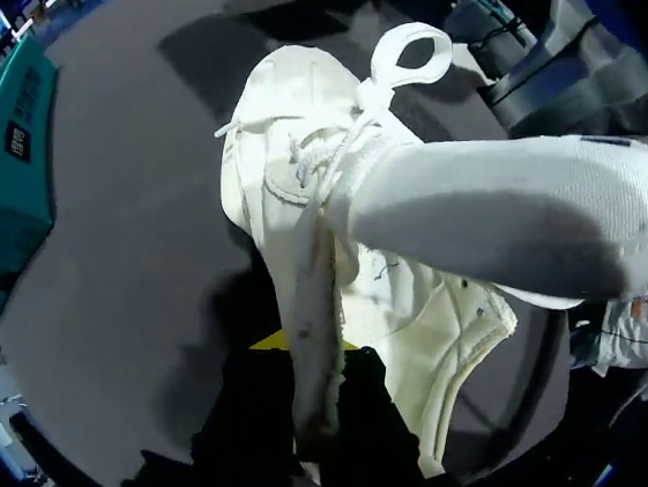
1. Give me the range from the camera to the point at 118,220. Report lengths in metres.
Estimated at 0.175 m.
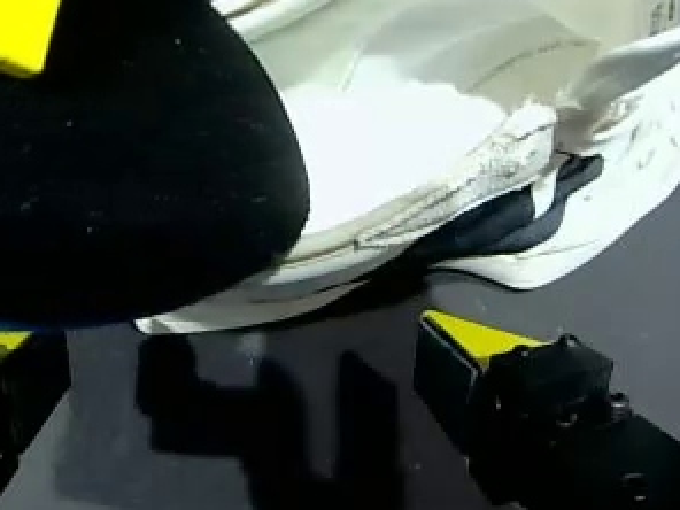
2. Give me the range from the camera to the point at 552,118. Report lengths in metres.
Estimated at 0.088 m.
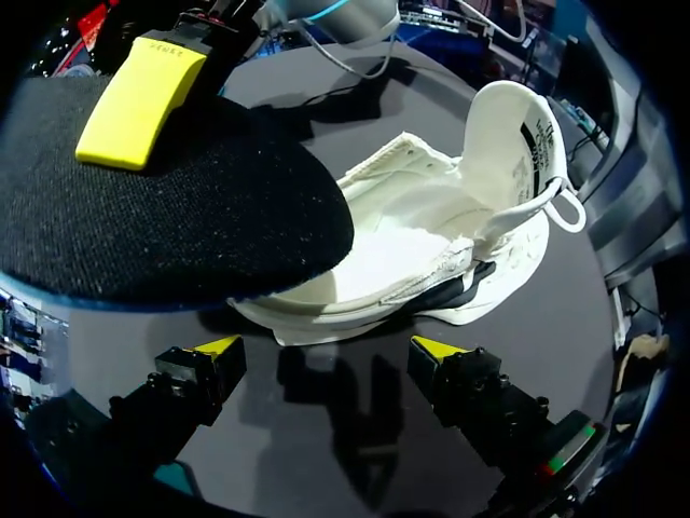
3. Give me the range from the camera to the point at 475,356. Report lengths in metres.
Estimated at 0.067 m.
